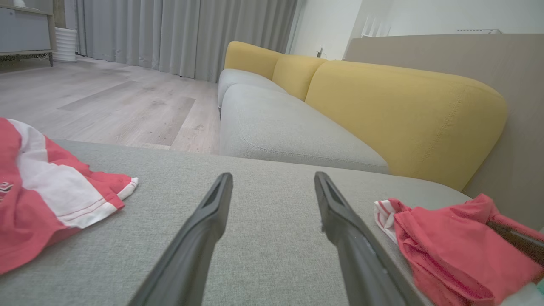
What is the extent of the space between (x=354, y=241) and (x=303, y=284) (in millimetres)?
142

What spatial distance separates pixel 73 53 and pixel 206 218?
11.245 feet

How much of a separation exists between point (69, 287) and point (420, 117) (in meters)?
0.897

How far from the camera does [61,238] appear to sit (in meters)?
0.161

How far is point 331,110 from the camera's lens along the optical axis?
1.244 meters

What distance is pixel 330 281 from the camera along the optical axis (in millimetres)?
192

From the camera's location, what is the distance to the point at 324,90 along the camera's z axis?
1.372m

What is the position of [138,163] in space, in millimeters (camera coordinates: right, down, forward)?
(-194, 2, 298)

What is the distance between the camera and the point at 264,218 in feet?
0.800

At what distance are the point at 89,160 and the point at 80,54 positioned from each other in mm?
3837

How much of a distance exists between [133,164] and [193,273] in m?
0.293

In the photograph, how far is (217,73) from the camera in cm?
333.9

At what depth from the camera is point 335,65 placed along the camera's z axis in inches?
52.43

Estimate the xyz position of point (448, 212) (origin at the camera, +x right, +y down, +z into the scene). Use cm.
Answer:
(24.0, 6.9, 27.4)

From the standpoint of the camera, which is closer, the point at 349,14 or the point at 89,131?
the point at 89,131

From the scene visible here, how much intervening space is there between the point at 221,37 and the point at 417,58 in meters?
2.899

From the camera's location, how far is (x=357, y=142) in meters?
0.794

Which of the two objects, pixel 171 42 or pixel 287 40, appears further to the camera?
pixel 287 40

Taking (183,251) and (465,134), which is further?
(465,134)

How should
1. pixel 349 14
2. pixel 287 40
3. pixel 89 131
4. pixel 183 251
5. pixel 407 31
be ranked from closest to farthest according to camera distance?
pixel 183 251, pixel 89 131, pixel 407 31, pixel 349 14, pixel 287 40

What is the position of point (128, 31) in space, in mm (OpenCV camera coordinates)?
(-2034, -1860, 2844)

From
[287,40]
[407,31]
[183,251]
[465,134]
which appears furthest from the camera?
[287,40]

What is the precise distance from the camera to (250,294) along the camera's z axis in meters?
0.165
